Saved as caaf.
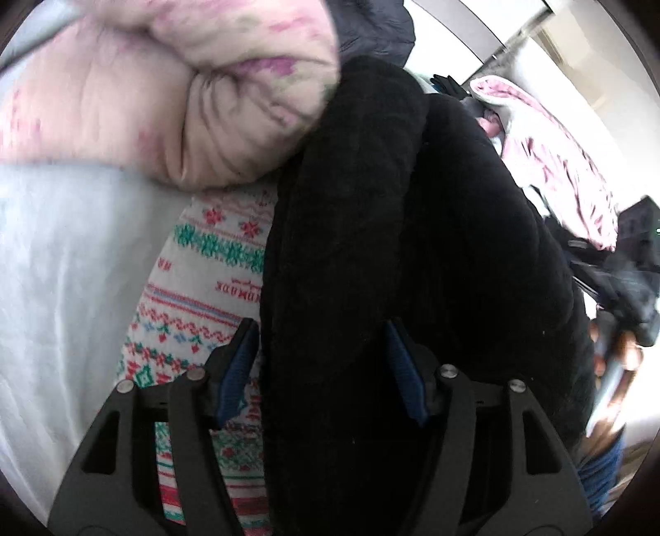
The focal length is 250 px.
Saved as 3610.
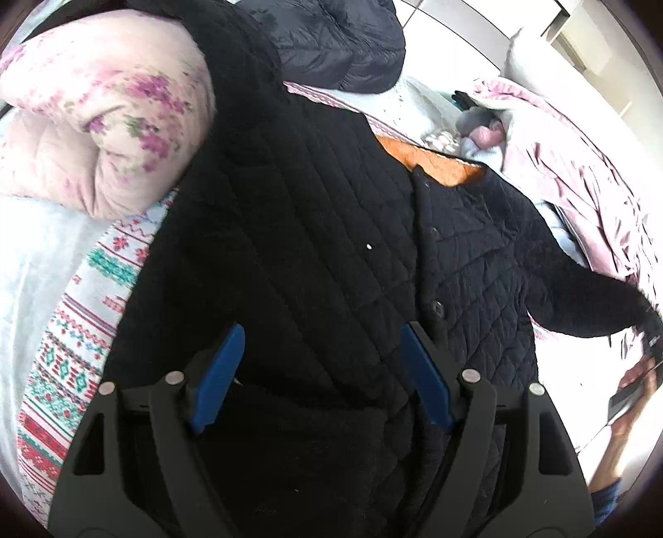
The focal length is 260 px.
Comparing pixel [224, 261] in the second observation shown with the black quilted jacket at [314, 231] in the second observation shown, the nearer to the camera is pixel [224, 261] in the second observation shown.
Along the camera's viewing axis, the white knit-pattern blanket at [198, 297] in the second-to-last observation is 14.3 centimeters out.
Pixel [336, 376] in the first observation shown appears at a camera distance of 10.1 centimeters.
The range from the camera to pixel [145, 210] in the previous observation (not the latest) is 14.6 centimeters.
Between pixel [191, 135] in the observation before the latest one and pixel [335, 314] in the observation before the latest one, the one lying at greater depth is pixel [191, 135] in the observation before the latest one.
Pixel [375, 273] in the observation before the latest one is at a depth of 11.5 centimeters.
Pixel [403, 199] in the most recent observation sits 32.1 centimeters from the camera.
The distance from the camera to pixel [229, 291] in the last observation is 16.5 centimeters.
